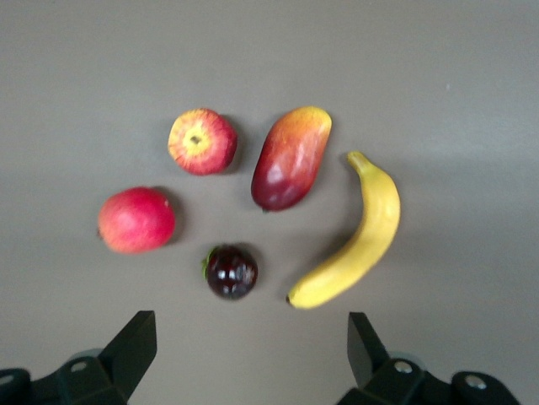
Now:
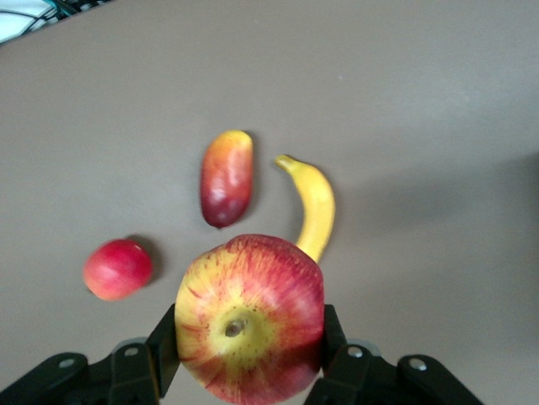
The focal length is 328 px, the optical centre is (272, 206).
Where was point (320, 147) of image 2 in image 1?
[400, 155]
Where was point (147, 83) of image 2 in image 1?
[231, 23]
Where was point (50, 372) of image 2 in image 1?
on the gripper
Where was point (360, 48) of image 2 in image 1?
[483, 59]
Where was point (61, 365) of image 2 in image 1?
on the gripper
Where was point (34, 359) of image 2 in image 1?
[15, 286]
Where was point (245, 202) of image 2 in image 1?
[303, 191]
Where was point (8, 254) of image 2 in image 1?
[17, 165]
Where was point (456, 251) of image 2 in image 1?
[506, 312]
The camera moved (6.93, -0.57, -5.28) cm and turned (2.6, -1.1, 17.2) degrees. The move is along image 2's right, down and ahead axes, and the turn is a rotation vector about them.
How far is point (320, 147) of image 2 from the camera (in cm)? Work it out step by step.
In image 1: (400, 155)
Lens distortion: small
With the camera's turn undone = (400, 155) rotated by (-2.6, 1.1, -17.2) degrees = (387, 133)
Disparity in x = 387 - 320 = 67 px
Pixels from centre = 387 - 272 = 115 px
Depth = (focal length × move right - pixels from centre × move ahead) / disparity = (328 × 6.93 - 115 × (-5.28)) / 67 = (2273.04 - (-607.2)) / 67 = 2880.24 / 67 = 43.0 cm
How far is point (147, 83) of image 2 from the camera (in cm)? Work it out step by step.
In image 1: (231, 23)
Lens distortion: small
With the camera's turn undone = (231, 23) rotated by (-2.6, 1.1, -17.2) degrees = (189, 61)
Disparity in x = 189 - 147 = 42 px
Pixels from centre = 189 - 272 = -83 px
Depth = (focal length × move right - pixels from centre × move ahead) / disparity = (328 × 6.93 - (-83) × (-5.28)) / 42 = (2273.04 - 438.24) / 42 = 1834.8 / 42 = 43.7 cm
